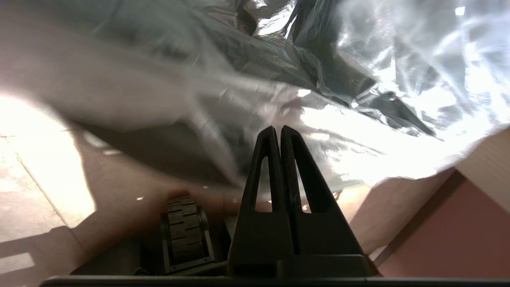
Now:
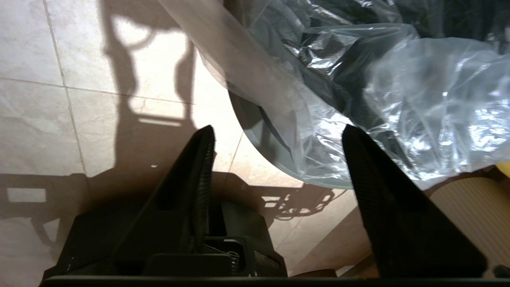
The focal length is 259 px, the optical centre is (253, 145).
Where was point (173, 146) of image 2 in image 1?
[153, 171]
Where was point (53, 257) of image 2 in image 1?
out of view
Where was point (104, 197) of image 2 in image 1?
[97, 244]
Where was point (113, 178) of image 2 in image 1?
[99, 222]
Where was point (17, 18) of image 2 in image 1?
out of view
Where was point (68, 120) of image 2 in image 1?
[23, 173]
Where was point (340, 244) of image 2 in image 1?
[366, 227]
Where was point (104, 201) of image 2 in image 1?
[100, 248]
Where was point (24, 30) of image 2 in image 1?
out of view
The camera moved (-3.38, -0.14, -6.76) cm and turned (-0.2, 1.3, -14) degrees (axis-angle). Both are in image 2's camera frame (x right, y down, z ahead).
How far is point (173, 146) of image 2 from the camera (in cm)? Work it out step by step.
In image 1: (153, 171)
Lens distortion: small
Corrected for the turn = (153, 171) rotated by (0.2, -1.3, 14) degrees = (143, 144)
Parallax in x = 143 − 173 = -30 px
Pixels from centre = 143 − 253 = -110 px
Depth = (focal length × move right − pixels from centre × move ahead) / parallax = (259 × (-3.38) − (-110) × (-6.76)) / (-30) = (-875.42 − 743.6) / (-30) = -1619.02 / (-30) = 54.0 cm
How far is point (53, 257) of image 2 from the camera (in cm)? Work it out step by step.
In image 1: out of view, so can't triangulate
Depth by eye ≈ 77.5 cm
